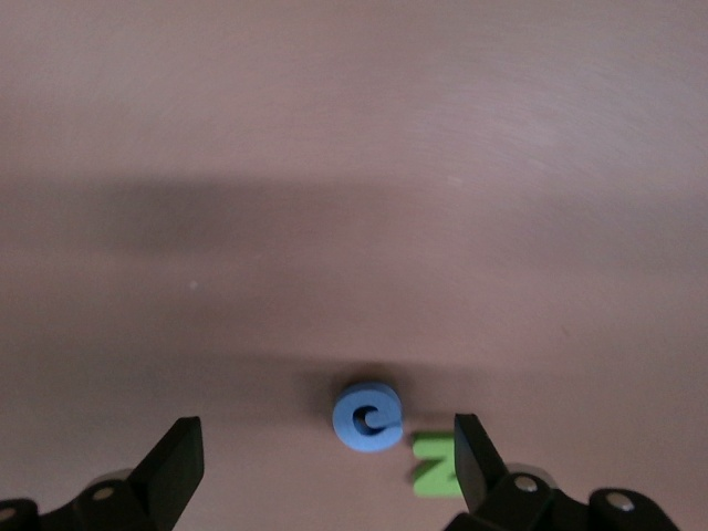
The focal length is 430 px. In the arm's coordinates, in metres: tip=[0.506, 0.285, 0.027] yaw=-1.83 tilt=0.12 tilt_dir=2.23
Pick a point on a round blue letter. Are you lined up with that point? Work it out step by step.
Round blue letter: pixel (367, 416)
Where the gripper would land: (337, 383)
Error right in the picture ≈ 0.014 m
Error up in the picture ≈ -0.012 m
Picture right, in the arm's axes = (cos(yaw), sin(yaw)) = (cos(-1.83), sin(-1.83)) = (-0.256, -0.967)
Picture up, in the arm's axes = (-sin(yaw), cos(yaw)) = (0.967, -0.256)
Move = error right · picture right + error up · picture up = 0.014 · (-0.256, -0.967) + (-0.012) · (0.967, -0.256) = (-0.015, -0.010) m
Target = tip + move = (0.506, 0.285) + (-0.015, -0.010) = (0.491, 0.275) m
Distance to move = √((-0.015)² + (-0.010)²) = 0.018 m
Lined up (within 0.02 m)? 0.018 < 0.02, so yes
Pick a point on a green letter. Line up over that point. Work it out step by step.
Green letter: pixel (431, 466)
Where the gripper would land: (337, 383)
Error right in the picture ≈ 0.043 m
Error up in the picture ≈ -0.038 m
Picture right, in the arm's axes = (cos(yaw), sin(yaw)) = (cos(-1.83), sin(-1.83)) = (-0.256, -0.967)
Picture up, in the arm's axes = (-sin(yaw), cos(yaw)) = (0.967, -0.256)
Move = error right · picture right + error up · picture up = 0.043 · (-0.256, -0.967) + (-0.038) · (0.967, -0.256) = (-0.048, -0.032) m
Target = tip + move = (0.506, 0.285) + (-0.048, -0.032) = (0.458, 0.253) m
Distance to move = √((-0.048)² + (-0.032)²) = 0.058 m
Lined up to begin with (within 0.02 m)? 0.058 ≥ 0.02, so no
